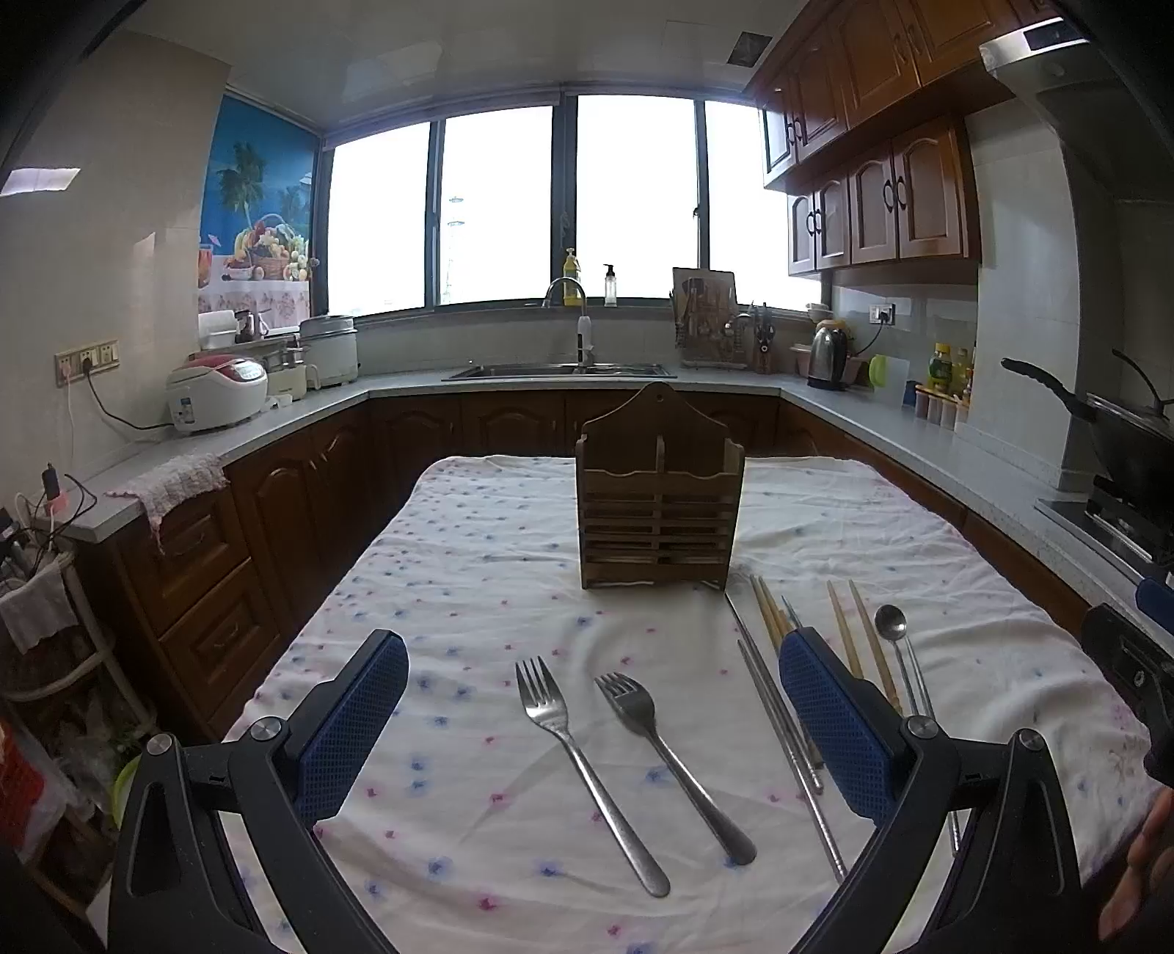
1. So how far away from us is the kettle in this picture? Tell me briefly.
The kettle sits 137.8 cm from the camera.
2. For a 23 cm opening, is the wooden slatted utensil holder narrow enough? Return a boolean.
True
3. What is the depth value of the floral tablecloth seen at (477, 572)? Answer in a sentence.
Looking through the camera, the floral tablecloth is about 44.7 cm away.
